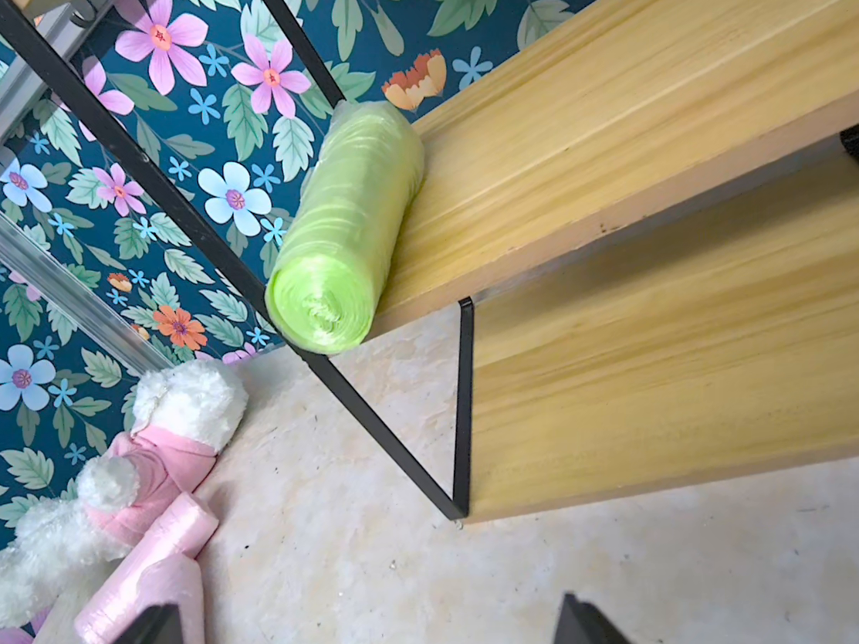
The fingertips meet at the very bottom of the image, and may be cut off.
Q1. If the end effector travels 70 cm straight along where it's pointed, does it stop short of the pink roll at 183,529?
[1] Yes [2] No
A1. [2] No

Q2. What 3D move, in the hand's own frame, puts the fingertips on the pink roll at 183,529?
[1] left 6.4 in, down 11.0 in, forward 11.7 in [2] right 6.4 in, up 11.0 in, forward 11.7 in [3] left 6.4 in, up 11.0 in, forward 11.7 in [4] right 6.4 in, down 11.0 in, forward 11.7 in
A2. [1] left 6.4 in, down 11.0 in, forward 11.7 in

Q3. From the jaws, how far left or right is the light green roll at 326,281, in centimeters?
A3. Left 1.2 cm.

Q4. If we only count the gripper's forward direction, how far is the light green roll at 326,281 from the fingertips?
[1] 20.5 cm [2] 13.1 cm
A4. [2] 13.1 cm

